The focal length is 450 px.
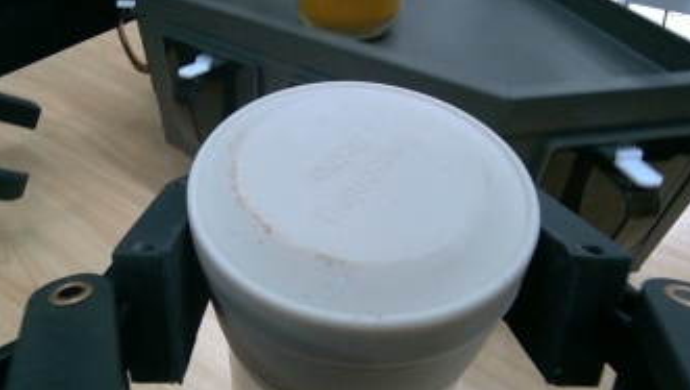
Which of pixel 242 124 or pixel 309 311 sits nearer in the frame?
pixel 309 311

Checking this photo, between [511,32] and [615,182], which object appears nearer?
[615,182]

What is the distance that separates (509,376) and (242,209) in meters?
0.238

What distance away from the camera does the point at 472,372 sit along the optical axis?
26.0cm

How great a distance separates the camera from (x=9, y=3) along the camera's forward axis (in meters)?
1.026

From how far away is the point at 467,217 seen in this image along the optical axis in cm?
7.3

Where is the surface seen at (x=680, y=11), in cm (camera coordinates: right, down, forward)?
(117.9, -65.1, 167.4)

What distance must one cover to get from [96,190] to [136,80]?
18.1 centimetres

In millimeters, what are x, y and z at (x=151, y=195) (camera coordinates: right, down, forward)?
(-155, 0, 349)

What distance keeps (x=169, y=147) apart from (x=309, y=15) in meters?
0.198

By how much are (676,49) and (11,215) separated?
44.4cm

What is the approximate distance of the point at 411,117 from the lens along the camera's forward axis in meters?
0.089

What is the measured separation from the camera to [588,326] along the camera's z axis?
7.6 cm

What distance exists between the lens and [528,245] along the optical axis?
0.071 meters

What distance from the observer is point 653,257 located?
325 mm

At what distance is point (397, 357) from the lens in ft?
0.207

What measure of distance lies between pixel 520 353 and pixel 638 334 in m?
0.222

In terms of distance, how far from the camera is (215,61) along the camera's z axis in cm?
27.8

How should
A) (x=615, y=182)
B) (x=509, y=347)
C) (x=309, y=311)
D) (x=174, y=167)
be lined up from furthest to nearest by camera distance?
(x=174, y=167), (x=509, y=347), (x=615, y=182), (x=309, y=311)

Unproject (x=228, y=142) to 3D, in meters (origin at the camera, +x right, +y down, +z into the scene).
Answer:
(-0.022, -0.010, 0.082)

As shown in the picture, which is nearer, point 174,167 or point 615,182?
point 615,182

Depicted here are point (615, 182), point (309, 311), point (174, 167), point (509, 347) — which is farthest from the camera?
point (174, 167)
